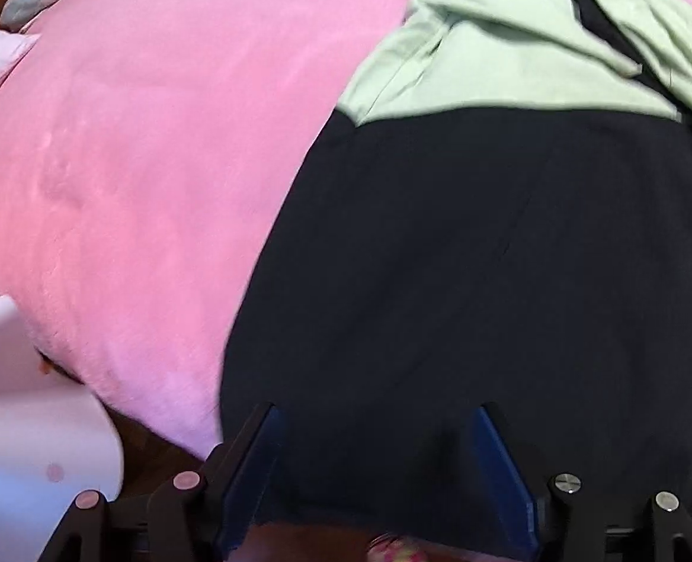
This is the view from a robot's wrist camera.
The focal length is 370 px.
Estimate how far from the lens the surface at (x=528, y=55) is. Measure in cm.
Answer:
19.0 cm
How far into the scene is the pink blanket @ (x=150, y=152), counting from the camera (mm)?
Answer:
215 mm
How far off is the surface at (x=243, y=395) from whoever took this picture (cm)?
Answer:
16.7 cm
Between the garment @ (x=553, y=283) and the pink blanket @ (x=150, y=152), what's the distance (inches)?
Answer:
10.1 in
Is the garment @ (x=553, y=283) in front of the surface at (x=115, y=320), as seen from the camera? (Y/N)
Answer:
Y
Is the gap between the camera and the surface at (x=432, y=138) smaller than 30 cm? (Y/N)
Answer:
Y
